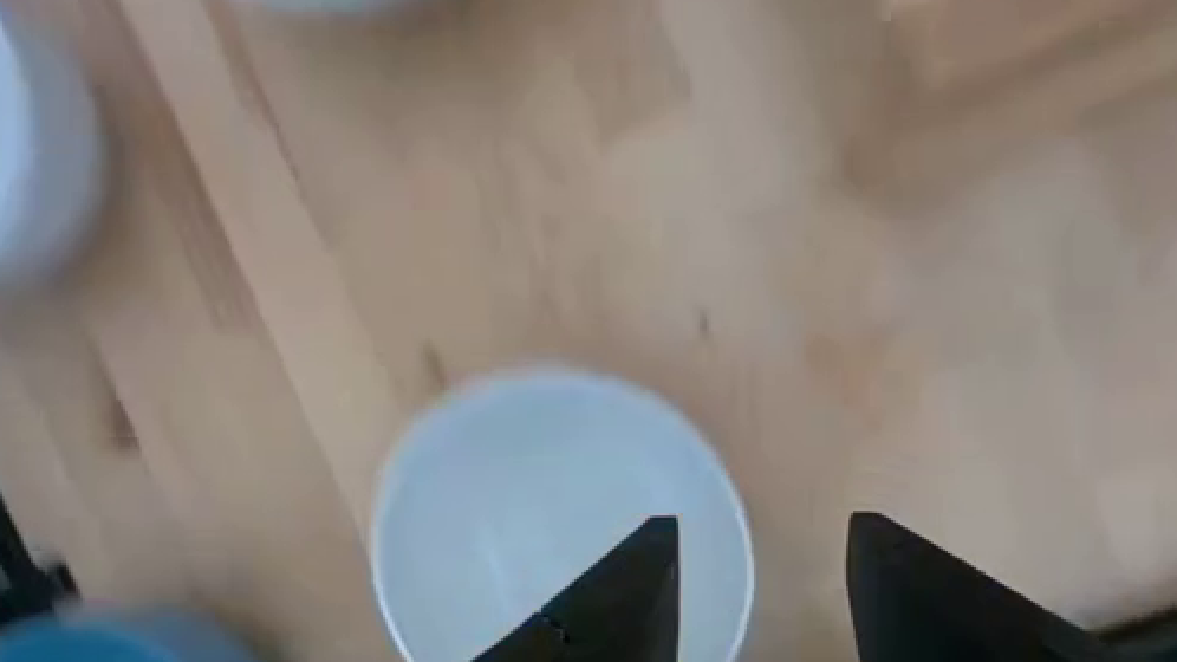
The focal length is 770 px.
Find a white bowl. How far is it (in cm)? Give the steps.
Position in the image: (554, 455)
Endpoints: (376, 505), (753, 571)
Size in pixels = sqrt((753 - 376)^2 + (571 - 505)^2) = 383 px
True size: about 18.2 cm
Distance from the camera = focal length * true size / size in pixels = 770 * 18.2 / 383 = 36.6 cm
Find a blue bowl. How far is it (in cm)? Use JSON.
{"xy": [150, 656], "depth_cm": 34.1}
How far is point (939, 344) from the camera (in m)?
0.333
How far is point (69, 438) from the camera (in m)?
0.396
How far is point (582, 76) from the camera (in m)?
0.339
